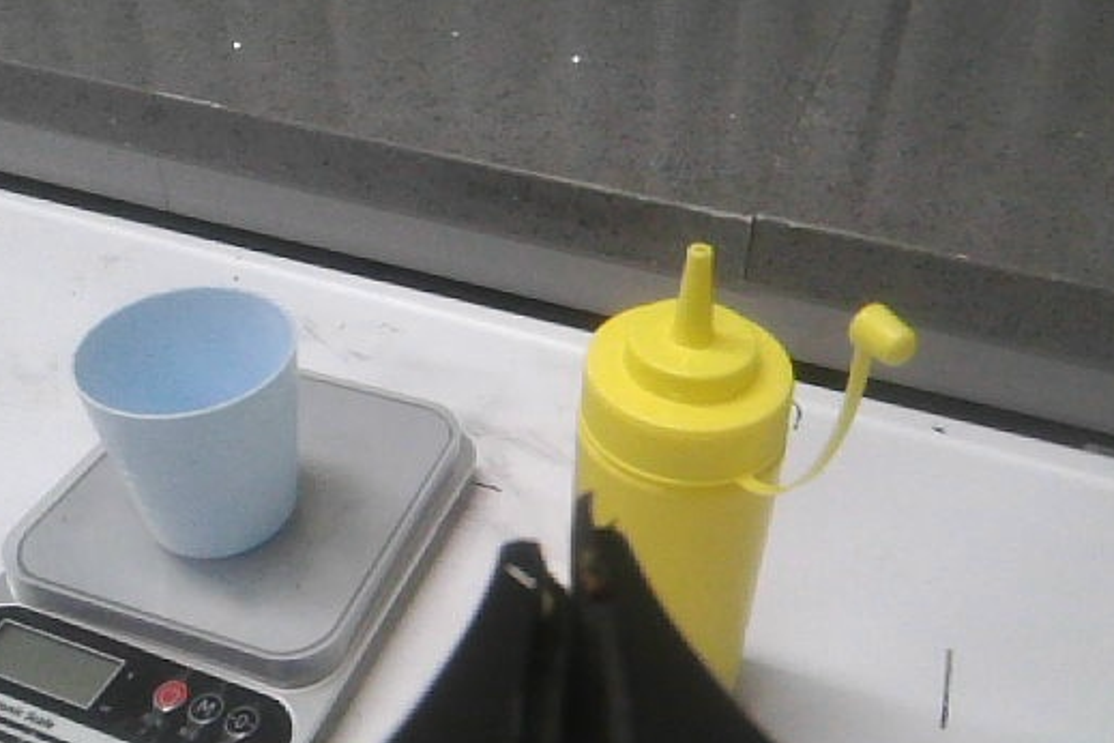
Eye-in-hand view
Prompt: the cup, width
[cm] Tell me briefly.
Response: Just about 6.5cm.

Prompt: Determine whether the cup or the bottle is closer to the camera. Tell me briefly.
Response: That's the bottle.

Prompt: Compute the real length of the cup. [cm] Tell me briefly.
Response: 9.8cm, roughly.

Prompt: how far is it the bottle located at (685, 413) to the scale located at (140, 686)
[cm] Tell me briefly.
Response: Roughly 22.5cm.

